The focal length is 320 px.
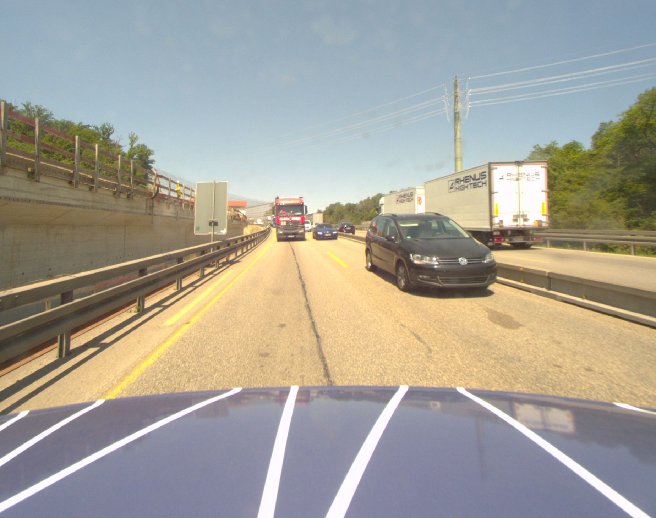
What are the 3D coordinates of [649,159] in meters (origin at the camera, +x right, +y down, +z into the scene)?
(62.25, -19.87, 68.50)

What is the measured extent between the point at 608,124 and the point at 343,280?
88028 millimetres

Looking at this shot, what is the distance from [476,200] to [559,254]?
12.9 ft

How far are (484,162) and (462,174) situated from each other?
2.08m

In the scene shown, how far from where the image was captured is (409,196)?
24812 millimetres

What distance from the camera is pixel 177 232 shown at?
22.6 m

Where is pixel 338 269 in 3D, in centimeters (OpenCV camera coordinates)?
(27, 34, 1133)

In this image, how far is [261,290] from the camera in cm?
814

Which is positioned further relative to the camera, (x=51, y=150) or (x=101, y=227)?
(x=101, y=227)

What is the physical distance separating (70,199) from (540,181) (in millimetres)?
17408

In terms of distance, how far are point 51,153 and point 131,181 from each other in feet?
15.3

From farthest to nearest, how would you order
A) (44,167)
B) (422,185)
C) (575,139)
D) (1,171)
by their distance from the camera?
1. (575,139)
2. (422,185)
3. (44,167)
4. (1,171)

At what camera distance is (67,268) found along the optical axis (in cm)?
1091

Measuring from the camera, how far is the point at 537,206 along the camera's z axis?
14.0 meters

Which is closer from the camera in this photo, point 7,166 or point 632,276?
point 7,166

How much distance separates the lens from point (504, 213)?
14.3m

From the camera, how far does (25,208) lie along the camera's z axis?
767 centimetres

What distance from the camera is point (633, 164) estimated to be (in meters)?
64.9

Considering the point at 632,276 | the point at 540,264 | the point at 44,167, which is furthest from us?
the point at 540,264

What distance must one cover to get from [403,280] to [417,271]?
410 mm

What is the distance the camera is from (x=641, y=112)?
52.4 metres

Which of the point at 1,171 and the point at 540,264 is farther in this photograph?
the point at 540,264

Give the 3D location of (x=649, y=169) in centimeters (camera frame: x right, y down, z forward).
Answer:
(5800, -1664, 6405)
